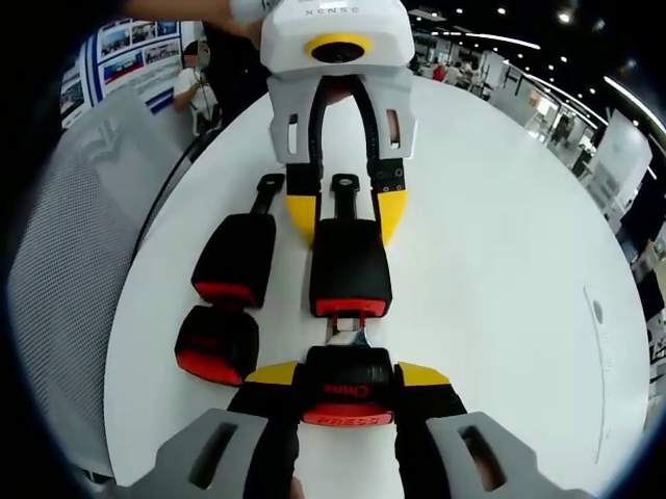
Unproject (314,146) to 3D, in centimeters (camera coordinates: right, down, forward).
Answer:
(-1.7, -7.7, 13.8)

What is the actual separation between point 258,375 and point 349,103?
54.3 centimetres

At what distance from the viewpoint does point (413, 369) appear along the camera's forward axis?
9.3 centimetres

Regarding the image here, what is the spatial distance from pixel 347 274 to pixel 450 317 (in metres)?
0.092

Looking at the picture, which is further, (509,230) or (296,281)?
(509,230)

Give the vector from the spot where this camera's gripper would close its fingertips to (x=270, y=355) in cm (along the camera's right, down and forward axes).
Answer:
(-5.1, 0.5, 1.0)

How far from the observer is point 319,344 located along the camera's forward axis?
0.466 ft

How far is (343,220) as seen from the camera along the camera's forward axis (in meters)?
0.171

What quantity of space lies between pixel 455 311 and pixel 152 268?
286 mm

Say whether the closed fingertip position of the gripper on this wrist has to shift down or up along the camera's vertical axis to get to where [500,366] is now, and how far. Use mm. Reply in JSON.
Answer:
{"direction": "down", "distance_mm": 28}

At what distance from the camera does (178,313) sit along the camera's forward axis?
0.473ft

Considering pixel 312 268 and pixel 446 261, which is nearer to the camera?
pixel 312 268

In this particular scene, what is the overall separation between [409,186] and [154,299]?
0.976 ft

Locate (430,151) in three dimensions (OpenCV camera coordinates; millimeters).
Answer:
(146, -171, 305)

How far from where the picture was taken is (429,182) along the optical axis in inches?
9.93

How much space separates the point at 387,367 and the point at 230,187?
0.246 meters

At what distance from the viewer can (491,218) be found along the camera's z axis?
0.225 metres

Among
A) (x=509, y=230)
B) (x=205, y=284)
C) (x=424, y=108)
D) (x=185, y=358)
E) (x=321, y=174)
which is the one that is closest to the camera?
(x=185, y=358)

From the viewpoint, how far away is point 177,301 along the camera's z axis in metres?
0.150

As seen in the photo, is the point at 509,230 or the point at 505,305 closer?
the point at 505,305

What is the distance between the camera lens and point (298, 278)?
6.69 inches

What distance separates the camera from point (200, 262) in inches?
5.27

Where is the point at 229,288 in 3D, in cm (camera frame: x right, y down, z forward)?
(-7.1, 2.0, 12.9)

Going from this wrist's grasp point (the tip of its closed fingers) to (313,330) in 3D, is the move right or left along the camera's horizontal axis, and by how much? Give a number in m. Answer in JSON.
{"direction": "left", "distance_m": 0.022}

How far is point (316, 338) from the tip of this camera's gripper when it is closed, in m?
0.028

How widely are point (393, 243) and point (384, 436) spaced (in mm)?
156

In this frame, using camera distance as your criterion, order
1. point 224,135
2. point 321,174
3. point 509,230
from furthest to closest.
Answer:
point 224,135 > point 509,230 > point 321,174
